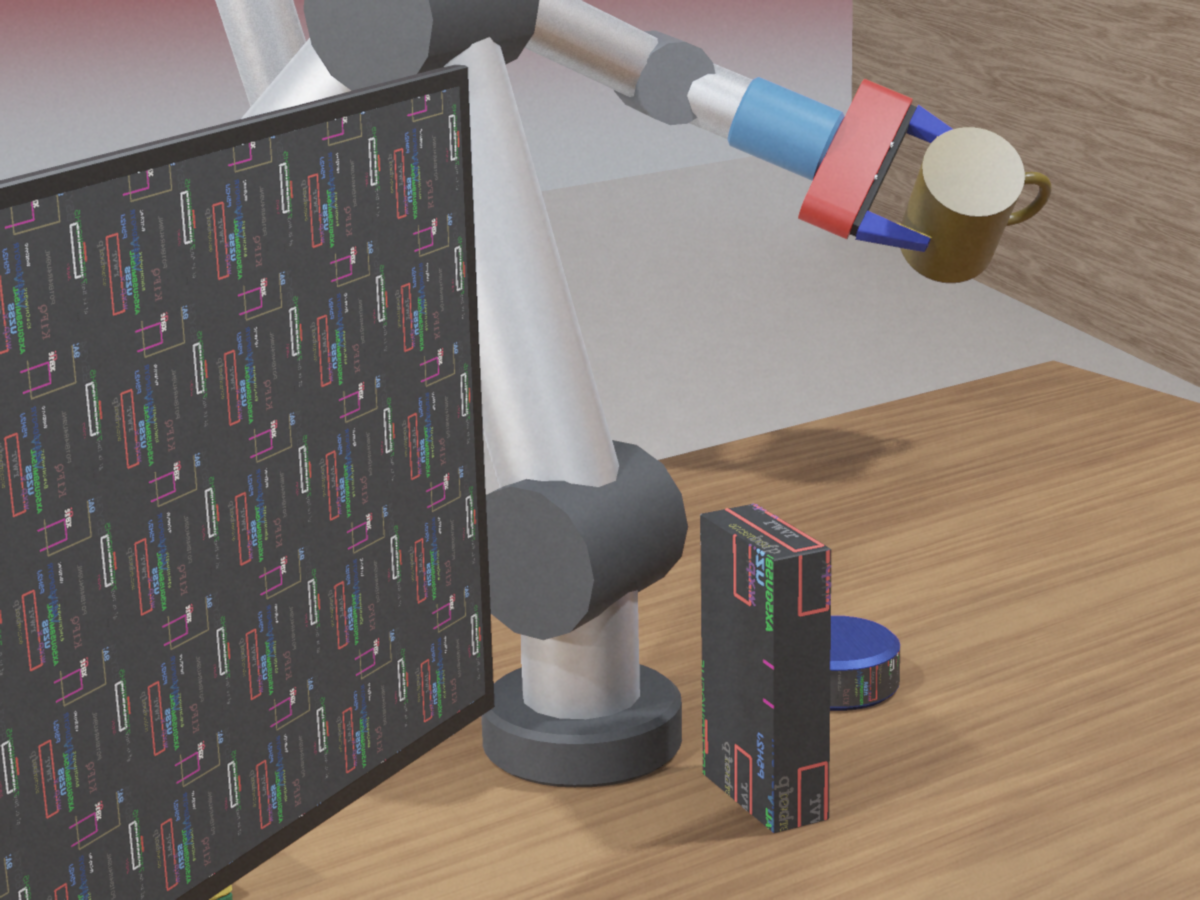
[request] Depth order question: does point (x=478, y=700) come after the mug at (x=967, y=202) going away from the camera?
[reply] nope
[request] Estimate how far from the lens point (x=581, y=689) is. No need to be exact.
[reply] approximately 1.4 meters
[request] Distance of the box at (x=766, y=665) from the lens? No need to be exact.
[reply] approximately 1.3 meters
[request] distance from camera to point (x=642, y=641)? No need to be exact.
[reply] approximately 1.6 meters
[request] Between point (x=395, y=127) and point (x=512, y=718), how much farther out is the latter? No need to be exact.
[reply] approximately 0.3 meters
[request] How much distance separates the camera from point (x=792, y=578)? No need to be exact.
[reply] approximately 1.3 meters
